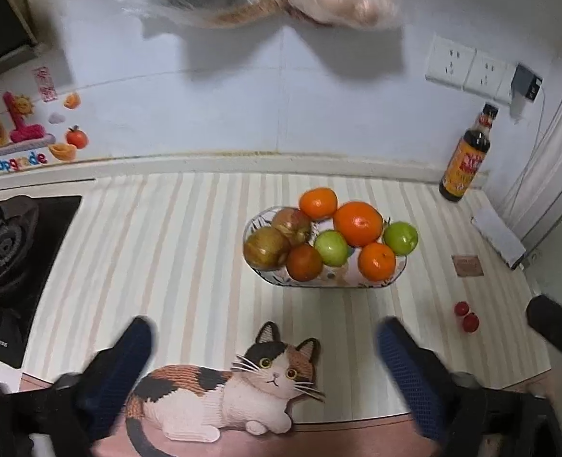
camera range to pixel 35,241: 45.2 centimeters.
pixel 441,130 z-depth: 52.3 centimeters.
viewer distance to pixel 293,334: 39.7 centimeters.
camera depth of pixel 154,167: 57.5 centimeters.
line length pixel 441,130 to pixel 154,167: 61.0 centimeters.
